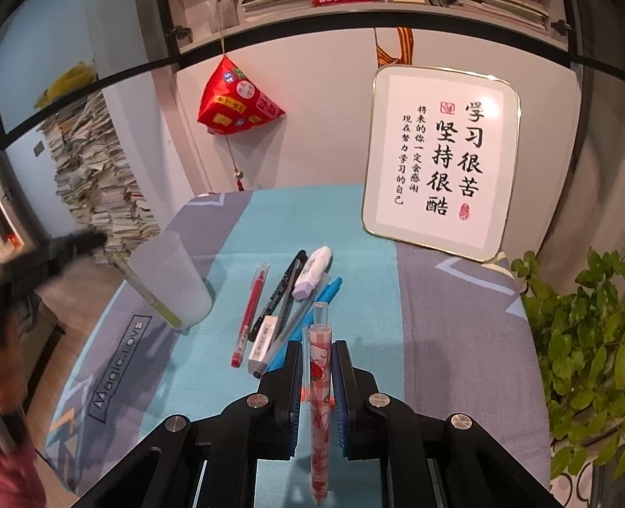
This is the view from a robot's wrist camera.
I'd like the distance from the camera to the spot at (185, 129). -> 0.665 m
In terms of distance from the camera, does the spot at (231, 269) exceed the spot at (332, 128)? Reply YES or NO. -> NO
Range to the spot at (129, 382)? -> 0.237 m
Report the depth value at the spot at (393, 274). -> 0.310 m
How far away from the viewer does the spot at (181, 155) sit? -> 0.675 m
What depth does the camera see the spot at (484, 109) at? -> 0.245 m
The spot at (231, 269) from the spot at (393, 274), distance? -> 0.212 m
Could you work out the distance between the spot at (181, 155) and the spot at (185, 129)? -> 0.081 m
